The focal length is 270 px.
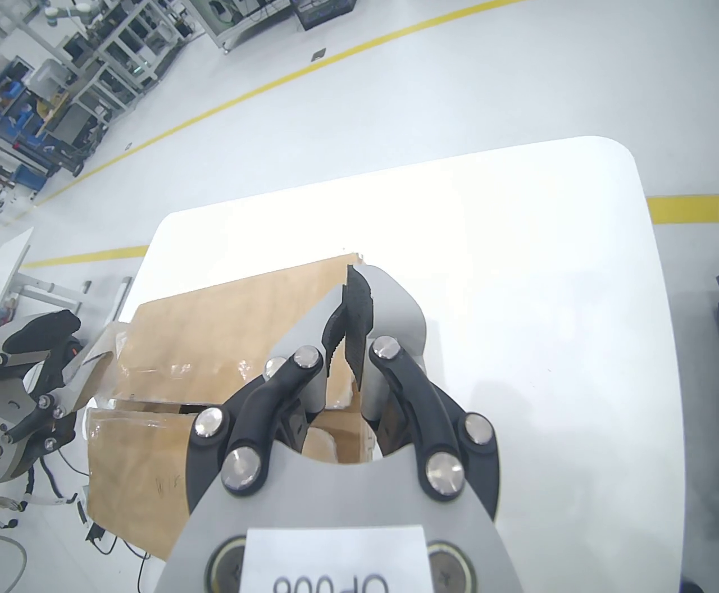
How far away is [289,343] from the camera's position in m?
0.095

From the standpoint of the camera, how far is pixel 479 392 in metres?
0.285

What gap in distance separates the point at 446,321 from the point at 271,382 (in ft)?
0.930

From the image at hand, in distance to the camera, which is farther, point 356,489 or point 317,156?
point 317,156

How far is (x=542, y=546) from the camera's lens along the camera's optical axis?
8.48 inches

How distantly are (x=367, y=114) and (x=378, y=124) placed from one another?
0.127m

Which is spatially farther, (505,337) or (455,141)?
(455,141)

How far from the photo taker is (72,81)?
327.6 centimetres

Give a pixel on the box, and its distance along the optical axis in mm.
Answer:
(224, 315), 254 mm

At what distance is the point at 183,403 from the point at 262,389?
21.2cm

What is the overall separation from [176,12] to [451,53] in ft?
15.488

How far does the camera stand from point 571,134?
0.949 metres

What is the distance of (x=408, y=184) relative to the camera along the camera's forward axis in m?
0.421

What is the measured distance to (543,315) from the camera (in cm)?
28.5

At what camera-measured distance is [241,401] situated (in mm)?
79

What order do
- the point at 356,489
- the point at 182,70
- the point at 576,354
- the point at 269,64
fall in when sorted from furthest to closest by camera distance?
the point at 182,70, the point at 269,64, the point at 576,354, the point at 356,489

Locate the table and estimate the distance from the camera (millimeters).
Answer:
(506, 235), 331 millimeters

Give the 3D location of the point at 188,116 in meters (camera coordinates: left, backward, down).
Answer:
(1.574, -2.480, -1.627)

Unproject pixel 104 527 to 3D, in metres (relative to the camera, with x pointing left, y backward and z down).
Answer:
(0.247, -0.235, 0.241)
